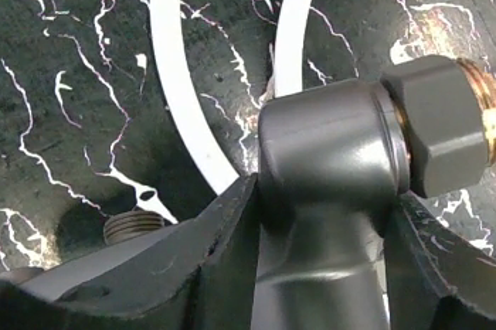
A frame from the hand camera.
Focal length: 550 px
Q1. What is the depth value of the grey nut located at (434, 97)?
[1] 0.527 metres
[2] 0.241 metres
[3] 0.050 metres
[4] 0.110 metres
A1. 4

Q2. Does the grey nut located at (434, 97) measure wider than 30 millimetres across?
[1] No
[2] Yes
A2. 1

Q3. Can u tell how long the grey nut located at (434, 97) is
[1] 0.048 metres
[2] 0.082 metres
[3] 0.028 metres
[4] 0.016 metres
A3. 3

